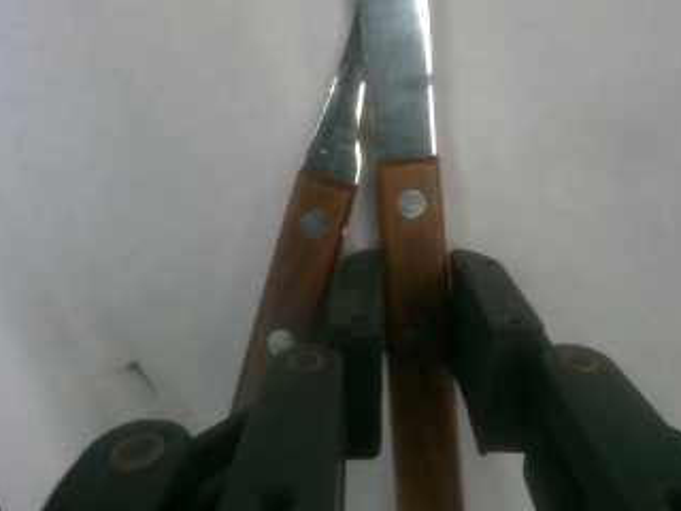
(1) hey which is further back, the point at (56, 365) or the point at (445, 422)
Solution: point at (56, 365)
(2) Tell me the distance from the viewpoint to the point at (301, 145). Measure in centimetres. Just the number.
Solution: 10.7
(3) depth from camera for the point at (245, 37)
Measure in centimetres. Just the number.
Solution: 10.4
